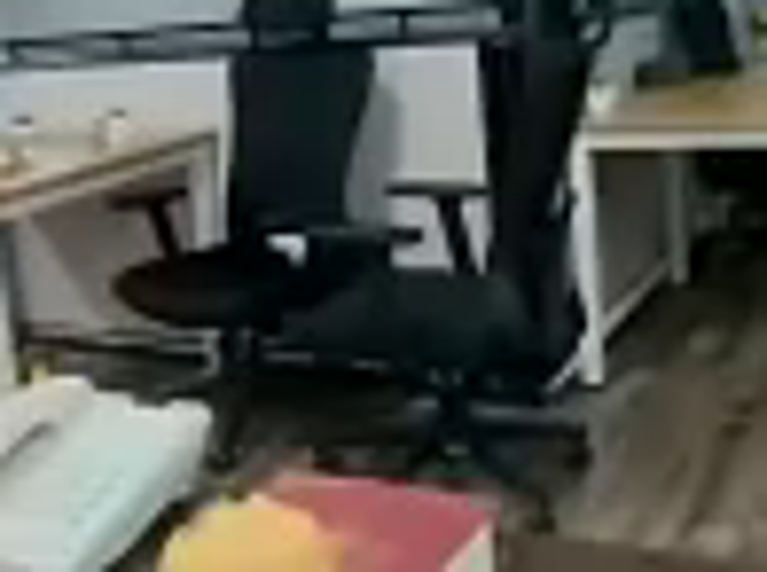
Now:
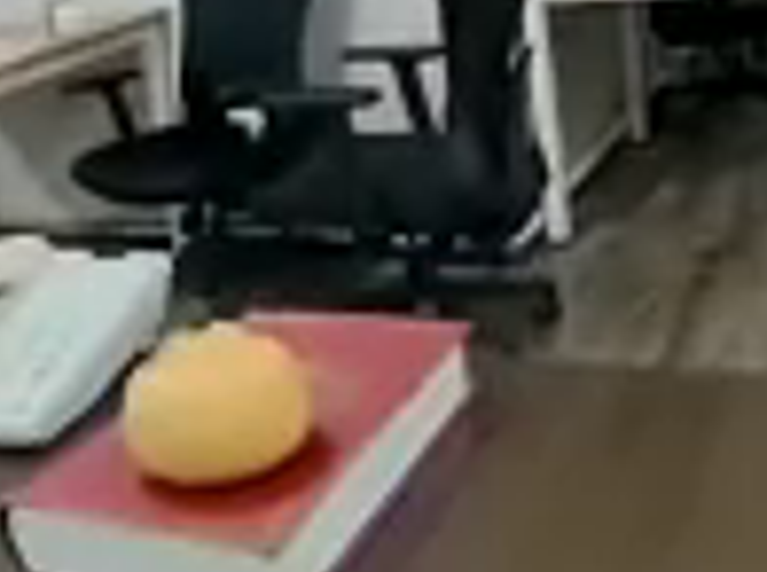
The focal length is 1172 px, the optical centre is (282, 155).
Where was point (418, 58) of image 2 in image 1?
[462, 198]
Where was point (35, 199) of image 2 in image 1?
[75, 310]
